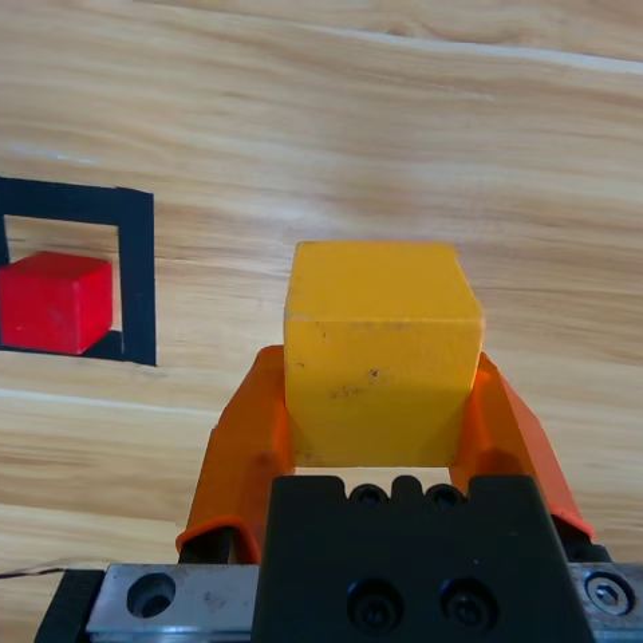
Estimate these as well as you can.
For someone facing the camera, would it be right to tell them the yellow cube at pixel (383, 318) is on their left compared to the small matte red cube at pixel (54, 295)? yes
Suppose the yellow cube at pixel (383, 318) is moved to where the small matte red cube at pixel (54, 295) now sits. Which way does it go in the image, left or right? left
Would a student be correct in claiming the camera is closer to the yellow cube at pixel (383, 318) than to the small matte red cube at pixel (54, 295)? yes
